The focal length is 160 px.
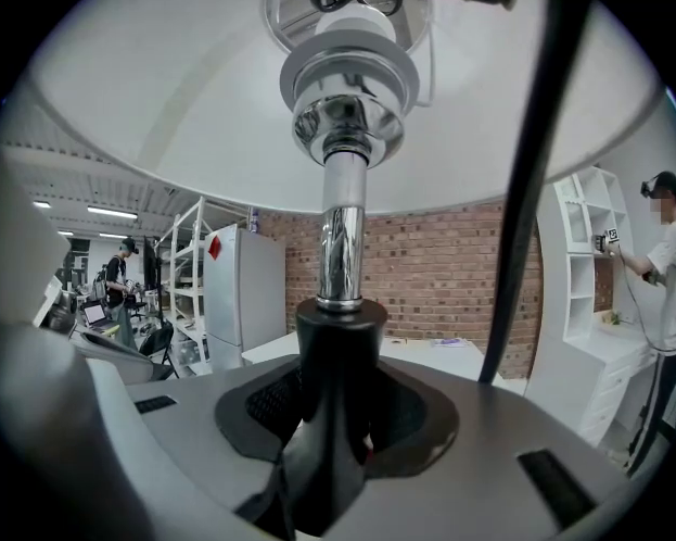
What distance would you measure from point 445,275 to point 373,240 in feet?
1.89

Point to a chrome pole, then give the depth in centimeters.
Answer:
[340,244], 6.7 centimeters

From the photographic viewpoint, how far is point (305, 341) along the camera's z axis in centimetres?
6.7

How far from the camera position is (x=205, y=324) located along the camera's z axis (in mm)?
1141

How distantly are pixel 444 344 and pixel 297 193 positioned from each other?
105.0 centimetres

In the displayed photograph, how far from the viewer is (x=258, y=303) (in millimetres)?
1186

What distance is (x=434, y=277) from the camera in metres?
1.04

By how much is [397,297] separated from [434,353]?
47.8 cm

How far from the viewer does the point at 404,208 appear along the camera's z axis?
0.369ft

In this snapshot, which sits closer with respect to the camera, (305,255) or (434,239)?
(434,239)

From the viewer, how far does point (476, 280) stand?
3.002 ft

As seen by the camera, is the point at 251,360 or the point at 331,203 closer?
the point at 331,203

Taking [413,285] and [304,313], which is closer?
[304,313]

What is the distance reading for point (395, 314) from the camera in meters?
1.14

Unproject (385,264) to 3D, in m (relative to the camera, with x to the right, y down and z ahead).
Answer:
(0.353, -0.044, 1.183)

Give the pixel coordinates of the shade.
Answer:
(229, 114)

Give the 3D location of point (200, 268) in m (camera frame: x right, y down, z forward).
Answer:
(-2.230, -0.031, 2.200)

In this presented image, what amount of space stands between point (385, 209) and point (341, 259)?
7.3cm

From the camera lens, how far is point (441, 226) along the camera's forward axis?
3.383 ft
